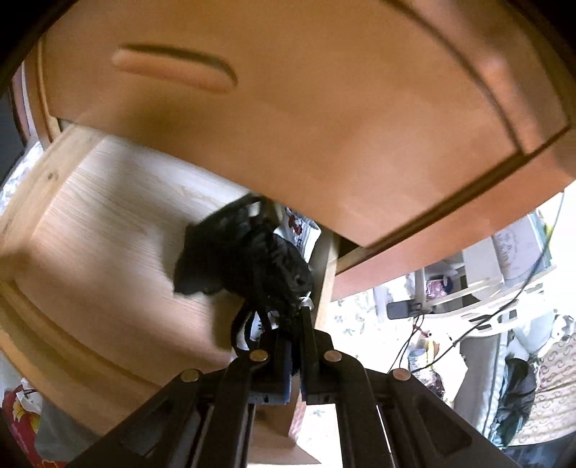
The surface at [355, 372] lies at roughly 68 mm from the camera.
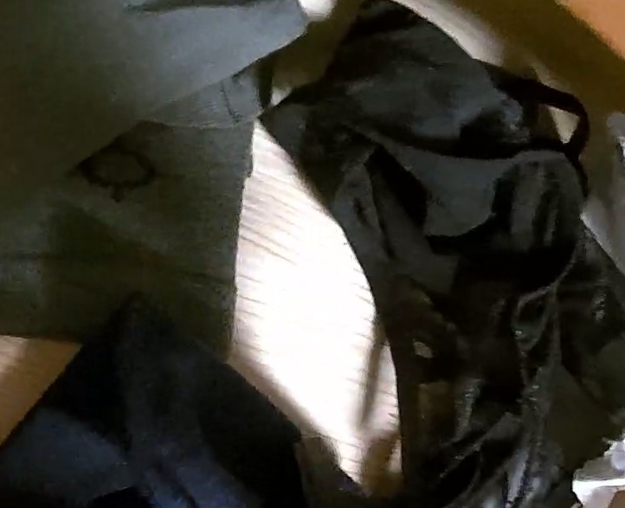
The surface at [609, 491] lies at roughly 144 mm from the camera.
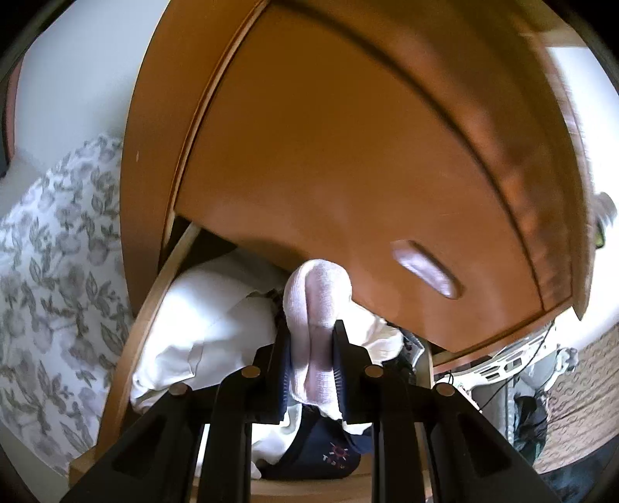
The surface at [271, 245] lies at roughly 165 mm from the camera.
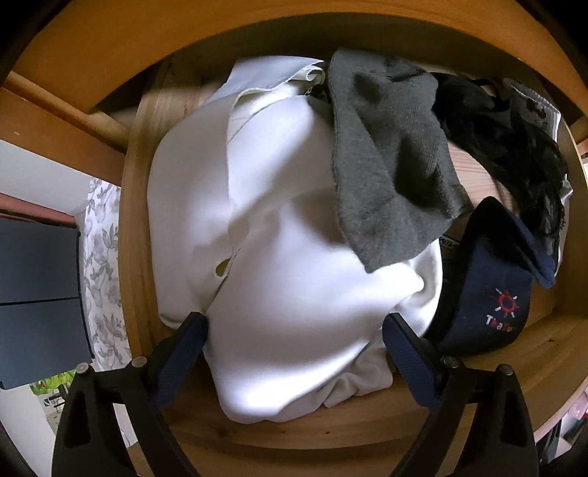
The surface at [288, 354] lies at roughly 93 mm from the camera.
